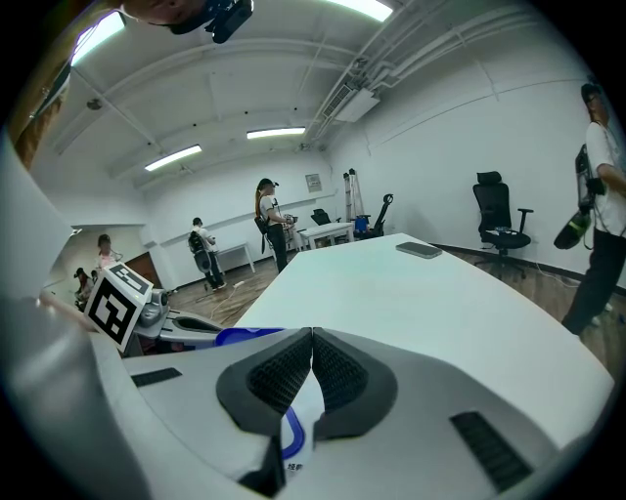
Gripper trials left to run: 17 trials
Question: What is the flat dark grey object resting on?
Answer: The white table

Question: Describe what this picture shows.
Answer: A fisheye view past a gripper's closed black fingers shows a white table in a bright room where several people are standing, some wearing packs on their backs.

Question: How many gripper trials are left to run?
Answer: There are 17 trials left to run.

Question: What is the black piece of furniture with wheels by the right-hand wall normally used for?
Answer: Sitting on

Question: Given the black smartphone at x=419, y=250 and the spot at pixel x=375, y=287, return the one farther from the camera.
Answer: The black smartphone at x=419, y=250

